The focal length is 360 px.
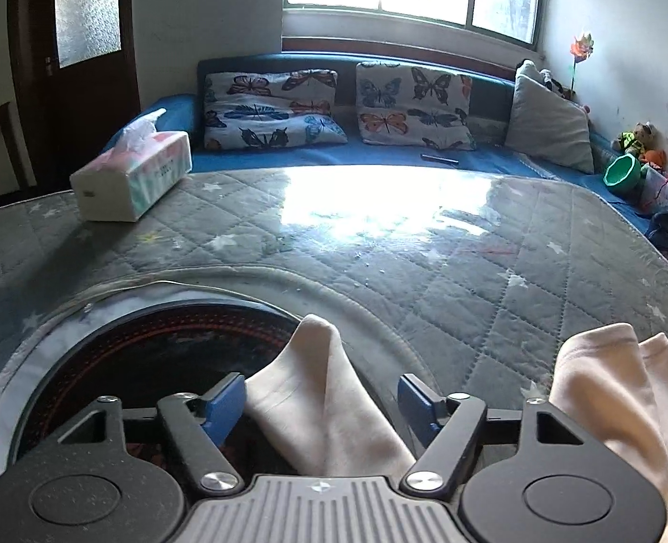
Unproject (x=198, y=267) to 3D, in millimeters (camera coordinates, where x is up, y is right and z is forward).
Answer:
(4, -107, 265)

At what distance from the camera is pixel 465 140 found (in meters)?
1.595

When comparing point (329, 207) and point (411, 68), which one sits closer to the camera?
point (329, 207)

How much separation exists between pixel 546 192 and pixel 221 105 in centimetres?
139.3

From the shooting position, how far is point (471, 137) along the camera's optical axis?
5.312 feet

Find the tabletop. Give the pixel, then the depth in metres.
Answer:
(415,255), 0.293 metres

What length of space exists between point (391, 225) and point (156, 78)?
1.792 metres

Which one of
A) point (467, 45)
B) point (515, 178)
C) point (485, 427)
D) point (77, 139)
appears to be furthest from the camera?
point (467, 45)

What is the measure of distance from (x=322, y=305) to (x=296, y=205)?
5.56 inches

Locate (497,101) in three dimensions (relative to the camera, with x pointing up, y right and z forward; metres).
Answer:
(0.958, 0.913, 1.669)

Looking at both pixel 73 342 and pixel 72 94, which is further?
pixel 72 94

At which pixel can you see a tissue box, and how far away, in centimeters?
(132, 177), 28.6 centimeters

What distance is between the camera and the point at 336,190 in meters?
0.376

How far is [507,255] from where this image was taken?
0.999 feet

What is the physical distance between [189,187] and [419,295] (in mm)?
279

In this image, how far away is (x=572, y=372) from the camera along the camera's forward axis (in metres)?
0.174

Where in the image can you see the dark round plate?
[154, 340]

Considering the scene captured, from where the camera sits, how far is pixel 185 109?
1285mm

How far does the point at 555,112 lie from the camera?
5.303 ft

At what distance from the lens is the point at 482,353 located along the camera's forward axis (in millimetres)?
214
